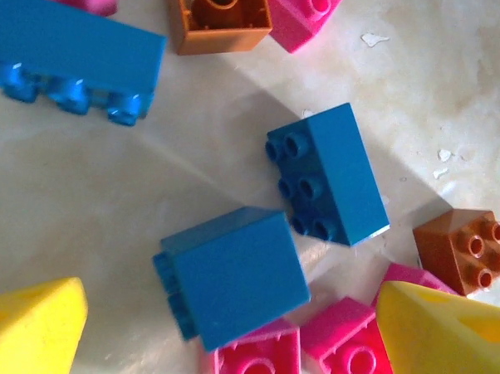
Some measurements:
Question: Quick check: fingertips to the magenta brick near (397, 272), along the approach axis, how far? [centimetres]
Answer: Along the tool axis, the magenta brick near (397, 272) sits beyond the tool tip by 4.8cm.

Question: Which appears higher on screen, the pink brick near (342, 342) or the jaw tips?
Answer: In the 2D image, the jaw tips appear higher than the pink brick near (342, 342).

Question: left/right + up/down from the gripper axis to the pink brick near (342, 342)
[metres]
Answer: In the gripper's frame, pointing the fingers straight at the pink brick near (342, 342) calls for a shift of 0.041m right and 0.035m down.

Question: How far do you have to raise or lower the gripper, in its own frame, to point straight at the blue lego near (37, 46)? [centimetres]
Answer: For the arm to point straight at the blue lego near (37, 46), its up/down shift in the gripper's own frame is 6.6cm up.

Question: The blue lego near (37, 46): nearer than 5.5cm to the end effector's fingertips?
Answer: no

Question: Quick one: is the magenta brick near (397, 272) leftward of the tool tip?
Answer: no

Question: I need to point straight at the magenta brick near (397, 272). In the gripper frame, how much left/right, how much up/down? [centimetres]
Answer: The in-plane displacement from the gripper axis to the magenta brick near (397, 272) amounts to 7.7cm right and 3.4cm down.

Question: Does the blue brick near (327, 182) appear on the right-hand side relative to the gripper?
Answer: yes

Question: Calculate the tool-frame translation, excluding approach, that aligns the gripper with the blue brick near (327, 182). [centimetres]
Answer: To center the blue brick near (327, 182) on the tool axis, the gripper moves 3.2cm right and 2.2cm up.

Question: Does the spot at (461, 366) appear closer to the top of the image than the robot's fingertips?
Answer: No.

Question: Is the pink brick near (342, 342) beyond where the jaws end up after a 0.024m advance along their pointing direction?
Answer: no

